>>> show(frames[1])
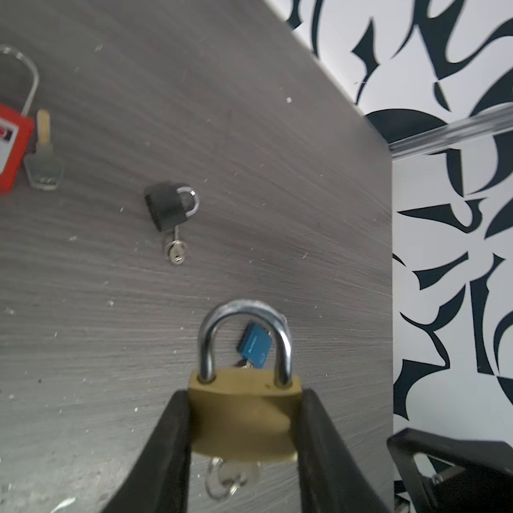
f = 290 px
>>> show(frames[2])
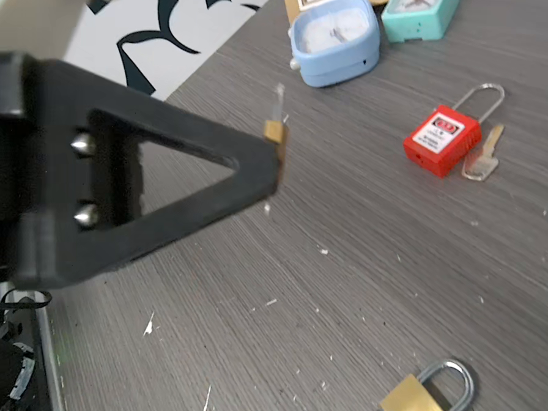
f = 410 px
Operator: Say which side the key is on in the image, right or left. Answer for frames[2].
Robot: right
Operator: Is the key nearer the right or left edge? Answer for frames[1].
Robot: left
